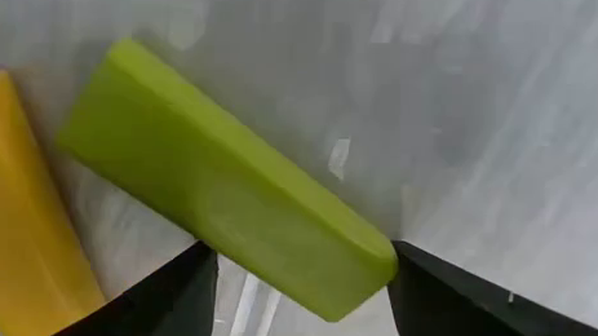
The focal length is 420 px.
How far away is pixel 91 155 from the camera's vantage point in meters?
0.08

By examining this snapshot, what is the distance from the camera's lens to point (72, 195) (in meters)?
0.10

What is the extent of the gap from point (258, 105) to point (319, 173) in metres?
0.02

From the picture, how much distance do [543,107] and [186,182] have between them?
0.286 ft

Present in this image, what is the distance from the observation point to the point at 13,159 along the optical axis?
8.3cm

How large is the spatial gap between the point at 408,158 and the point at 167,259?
71mm

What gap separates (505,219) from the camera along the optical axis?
12.2 centimetres

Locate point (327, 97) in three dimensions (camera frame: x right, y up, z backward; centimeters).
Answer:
(0.6, 1.6, -10.1)

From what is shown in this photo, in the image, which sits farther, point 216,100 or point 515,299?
point 216,100

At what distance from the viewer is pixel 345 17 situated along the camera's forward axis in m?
0.09

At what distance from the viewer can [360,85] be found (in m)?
0.10

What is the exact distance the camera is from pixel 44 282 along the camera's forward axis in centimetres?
9.5

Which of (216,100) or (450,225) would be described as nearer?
(216,100)

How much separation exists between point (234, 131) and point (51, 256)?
0.05 metres

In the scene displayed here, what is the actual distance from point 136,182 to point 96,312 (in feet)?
0.10

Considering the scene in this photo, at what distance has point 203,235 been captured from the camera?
0.308 feet

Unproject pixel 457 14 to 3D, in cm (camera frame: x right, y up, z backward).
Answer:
(3.4, 3.3, -9.6)

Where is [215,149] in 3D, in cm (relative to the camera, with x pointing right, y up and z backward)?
(-1.7, 0.4, -8.5)

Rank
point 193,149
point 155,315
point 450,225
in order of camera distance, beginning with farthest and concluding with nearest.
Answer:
point 450,225 → point 193,149 → point 155,315

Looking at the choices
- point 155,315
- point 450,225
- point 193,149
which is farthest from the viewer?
point 450,225

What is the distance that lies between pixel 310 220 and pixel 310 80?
0.03m

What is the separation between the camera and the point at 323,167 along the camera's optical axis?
4.28 inches

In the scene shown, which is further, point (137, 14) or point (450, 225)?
point (450, 225)
